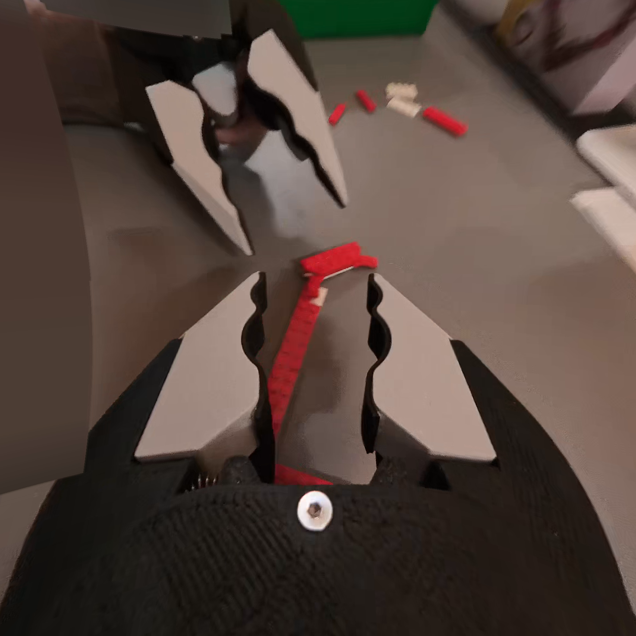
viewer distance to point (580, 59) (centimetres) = 32
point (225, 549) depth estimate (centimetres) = 5
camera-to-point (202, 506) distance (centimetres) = 5
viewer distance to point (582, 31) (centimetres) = 31
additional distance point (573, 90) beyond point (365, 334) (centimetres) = 13
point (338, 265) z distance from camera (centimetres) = 21
